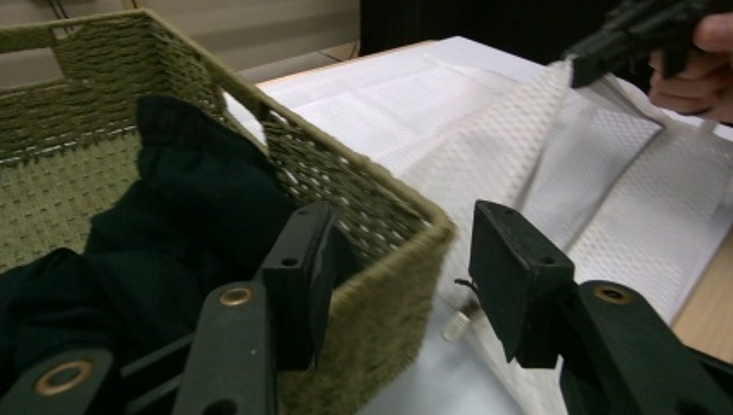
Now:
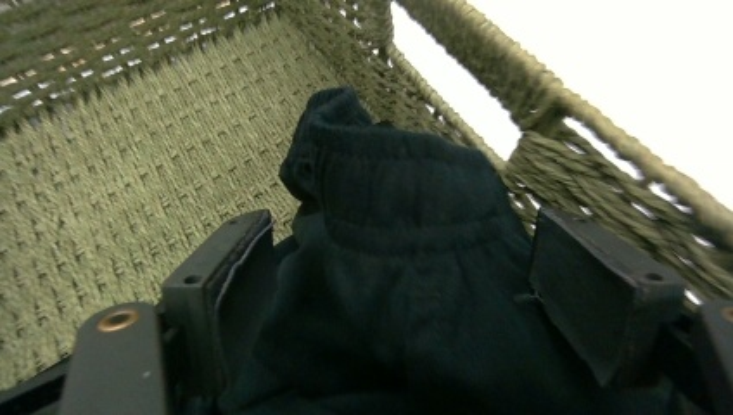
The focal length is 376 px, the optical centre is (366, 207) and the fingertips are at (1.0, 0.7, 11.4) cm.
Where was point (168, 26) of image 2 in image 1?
[100, 121]
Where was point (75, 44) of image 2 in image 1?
[27, 126]
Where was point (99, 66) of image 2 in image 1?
[41, 144]
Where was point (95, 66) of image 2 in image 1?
[39, 143]
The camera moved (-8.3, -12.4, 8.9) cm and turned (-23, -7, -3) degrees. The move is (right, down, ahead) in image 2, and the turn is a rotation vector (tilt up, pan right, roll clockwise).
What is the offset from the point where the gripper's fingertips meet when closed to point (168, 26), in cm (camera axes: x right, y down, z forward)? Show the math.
Same point in image 1: (100, 121)
Lens distortion: small
Without the rotation = (100, 121) rotated by (23, 7, 3) degrees = (129, -64)
Disparity in y = -64 - 26 = -90 px
Pixels from centre = -64 - 207 = -271 px
Depth = (focal length * move down - pixels from centre * move ahead) / disparity = (376 * (-12.4) - (-271) * 8.9) / (-90) = (-4662.4 - (-2411.9)) / (-90) = -2250.5 / (-90) = 25.0 cm
Right of the camera ≈ -13.3 cm
Down from the camera ≈ -12.2 cm
Offset = (right, down, depth) - fingertips = (-13.3, -12.2, 25.0) - (1.0, 0.7, 11.4) = (-14.3, -12.9, 13.6) cm
Would the fingertips close on that exact spot? no
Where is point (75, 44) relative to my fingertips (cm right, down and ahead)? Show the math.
Same point in image 1: (27, 126)
Lens distortion: small
Without the rotation = (27, 126) rotated by (23, 7, 3) degrees = (58, -58)
Disparity in y = -58 - 44 = -102 px
Pixels from centre = -58 - 207 = -265 px
Depth = (focal length * move down - pixels from centre * move ahead) / disparity = (376 * (-12.4) - (-265) * 8.9) / (-102) = (-4662.4 - (-2358.5)) / (-102) = -2303.9 / (-102) = 22.6 cm
Right of the camera ≈ -17.7 cm
Down from the camera ≈ -9.9 cm
Offset = (right, down, depth) - fingertips = (-17.7, -9.9, 22.6) - (1.0, 0.7, 11.4) = (-18.7, -10.6, 11.2) cm
Would the fingertips close on that exact spot? no
